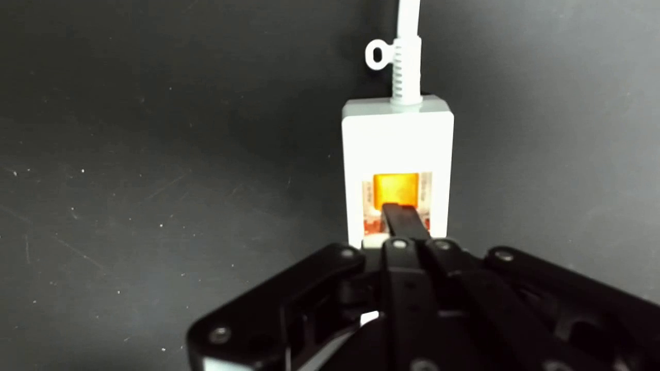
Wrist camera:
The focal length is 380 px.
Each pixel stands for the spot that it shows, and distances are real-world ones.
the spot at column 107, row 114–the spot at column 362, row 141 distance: 15 centimetres
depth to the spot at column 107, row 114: 22 centimetres
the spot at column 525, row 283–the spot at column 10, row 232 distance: 32 centimetres
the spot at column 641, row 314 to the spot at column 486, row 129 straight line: 13 centimetres
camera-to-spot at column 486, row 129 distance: 21 centimetres
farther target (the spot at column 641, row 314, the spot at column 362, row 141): The spot at column 362, row 141
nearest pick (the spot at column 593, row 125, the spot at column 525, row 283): The spot at column 525, row 283
